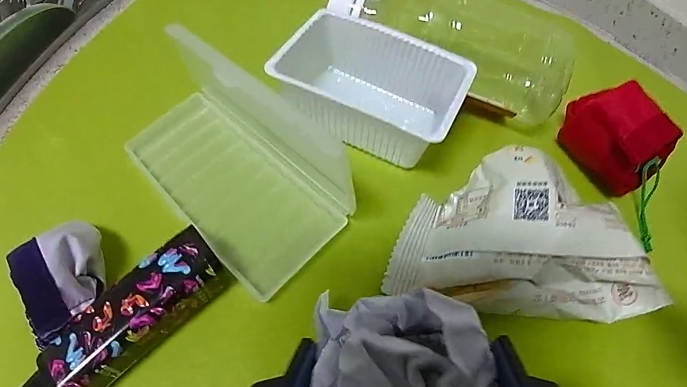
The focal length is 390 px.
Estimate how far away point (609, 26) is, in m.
0.299
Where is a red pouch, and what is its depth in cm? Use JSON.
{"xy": [618, 134], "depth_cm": 16.4}
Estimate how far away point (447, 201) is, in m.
0.166
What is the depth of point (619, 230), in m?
0.143
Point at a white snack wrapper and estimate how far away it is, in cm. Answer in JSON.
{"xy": [522, 246], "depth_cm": 13.6}
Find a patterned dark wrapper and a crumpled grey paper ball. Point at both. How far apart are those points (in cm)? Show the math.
Patterned dark wrapper: at (110, 328), depth ~ 10.0 cm
Crumpled grey paper ball: at (402, 370), depth ~ 10.0 cm
Gap across the image ~ 9.6 cm
Depth gap = 10.0 - 10.0 = 0.0 cm
Distance = sqrt(gap across the image**2 + depth gap**2) = sqrt(9.6**2 + 0.0**2) = 9.6 cm
